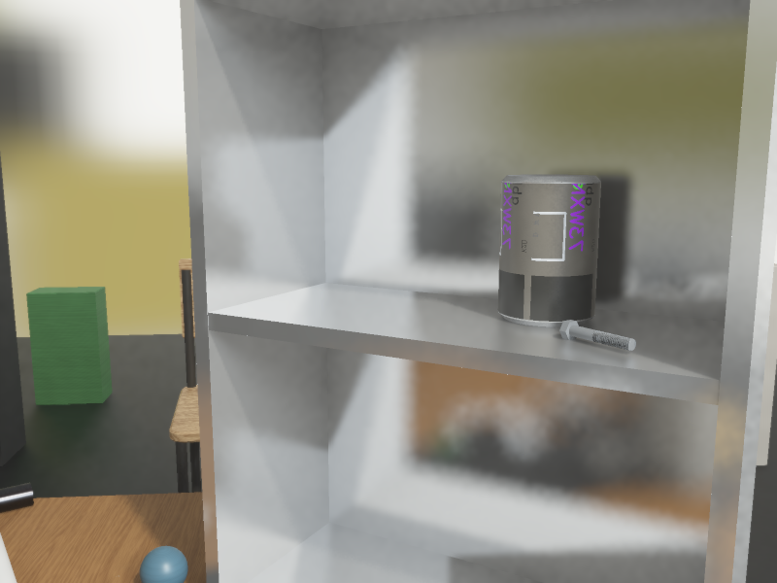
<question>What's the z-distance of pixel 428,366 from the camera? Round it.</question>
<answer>28 inches</answer>
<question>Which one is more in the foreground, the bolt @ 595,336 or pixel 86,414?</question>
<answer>The bolt @ 595,336</answer>
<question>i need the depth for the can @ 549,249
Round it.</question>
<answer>22 inches</answer>
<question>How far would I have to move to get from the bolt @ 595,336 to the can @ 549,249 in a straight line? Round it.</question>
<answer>3 inches</answer>
